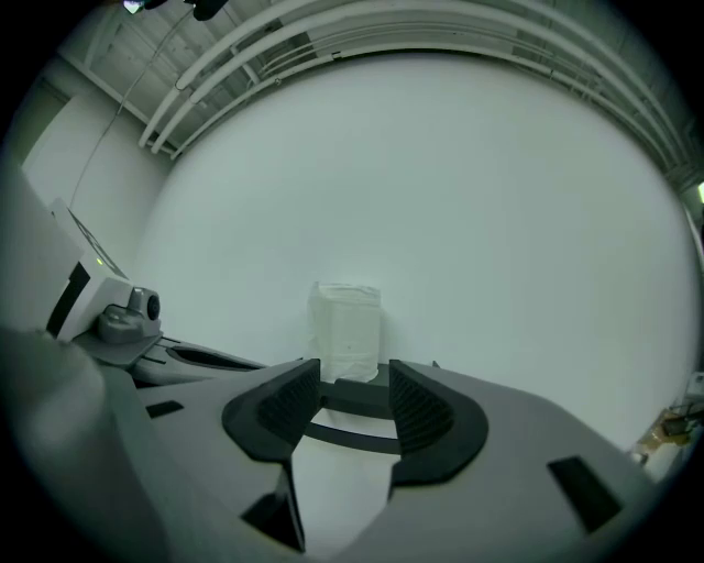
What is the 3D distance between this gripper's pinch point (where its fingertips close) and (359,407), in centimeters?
17.4

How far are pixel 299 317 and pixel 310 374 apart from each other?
0.584 ft

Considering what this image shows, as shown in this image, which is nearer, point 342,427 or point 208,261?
point 342,427

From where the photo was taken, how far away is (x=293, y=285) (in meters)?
0.280

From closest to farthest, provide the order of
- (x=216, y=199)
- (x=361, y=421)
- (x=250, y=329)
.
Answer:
(x=361, y=421) < (x=250, y=329) < (x=216, y=199)

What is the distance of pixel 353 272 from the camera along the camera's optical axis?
25.9cm

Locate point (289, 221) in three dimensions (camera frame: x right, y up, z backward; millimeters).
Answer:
(-125, 115, -306)

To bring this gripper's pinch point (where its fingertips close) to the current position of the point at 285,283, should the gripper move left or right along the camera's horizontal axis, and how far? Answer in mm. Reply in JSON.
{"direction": "left", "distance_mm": 114}

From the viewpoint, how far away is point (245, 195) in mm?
356

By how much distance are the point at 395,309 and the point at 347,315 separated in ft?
0.331

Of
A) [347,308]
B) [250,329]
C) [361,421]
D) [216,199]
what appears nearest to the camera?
[347,308]

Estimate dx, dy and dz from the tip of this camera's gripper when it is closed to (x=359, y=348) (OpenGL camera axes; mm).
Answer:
(13, -15, -51)

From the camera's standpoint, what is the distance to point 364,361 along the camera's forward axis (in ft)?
0.517

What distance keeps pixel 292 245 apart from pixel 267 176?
22.5cm

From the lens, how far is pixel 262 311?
0.939 feet

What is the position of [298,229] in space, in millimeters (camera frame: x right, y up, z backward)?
(-103, 95, -298)

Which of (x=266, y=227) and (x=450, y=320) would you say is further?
(x=266, y=227)

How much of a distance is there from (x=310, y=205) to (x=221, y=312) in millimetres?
307

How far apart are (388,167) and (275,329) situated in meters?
0.369

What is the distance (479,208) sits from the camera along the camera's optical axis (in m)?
0.230

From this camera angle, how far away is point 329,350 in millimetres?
148

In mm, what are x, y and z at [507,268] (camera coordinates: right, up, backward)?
(239, 17, -203)

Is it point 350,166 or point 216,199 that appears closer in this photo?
point 350,166

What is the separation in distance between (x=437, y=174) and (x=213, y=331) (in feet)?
1.901

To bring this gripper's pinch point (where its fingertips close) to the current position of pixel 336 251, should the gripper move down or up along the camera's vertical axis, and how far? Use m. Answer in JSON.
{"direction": "up", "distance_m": 0.100}

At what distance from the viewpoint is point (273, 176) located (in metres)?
0.344

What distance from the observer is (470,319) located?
206 millimetres
